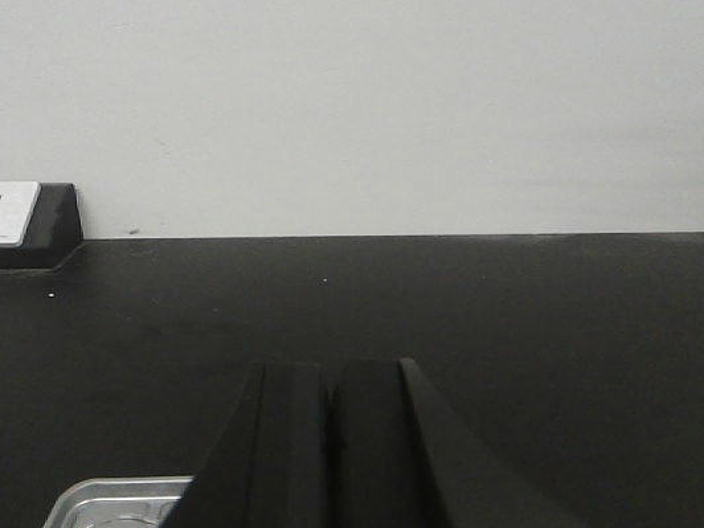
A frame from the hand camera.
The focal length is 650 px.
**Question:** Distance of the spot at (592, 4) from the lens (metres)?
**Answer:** Approximately 0.691 metres.

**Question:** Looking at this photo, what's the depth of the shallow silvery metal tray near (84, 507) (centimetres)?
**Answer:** It's about 36.1 centimetres away.

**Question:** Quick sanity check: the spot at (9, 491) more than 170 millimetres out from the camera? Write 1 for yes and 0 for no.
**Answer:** 1

